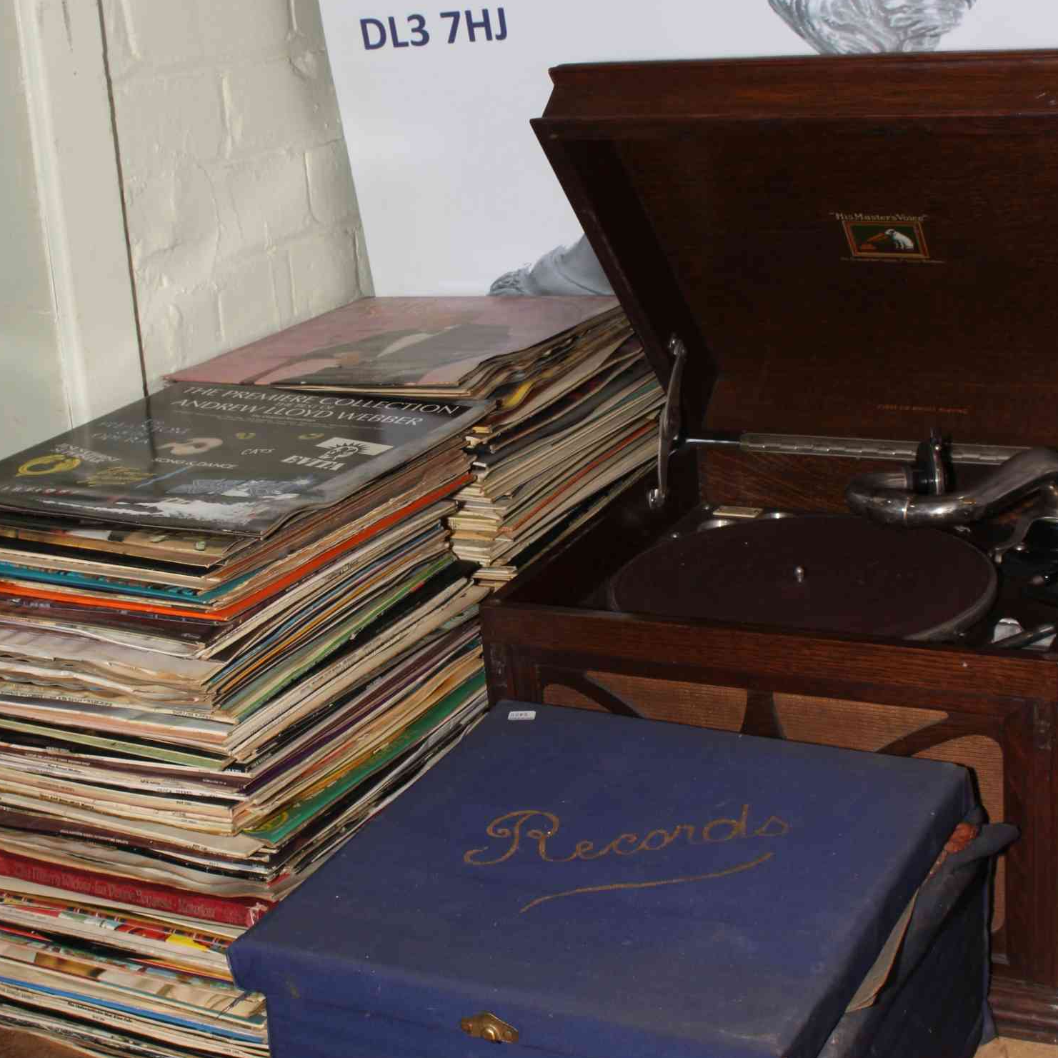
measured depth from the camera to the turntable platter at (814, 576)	1.71 m
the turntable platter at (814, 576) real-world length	0.24 m
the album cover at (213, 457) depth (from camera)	1.64 m
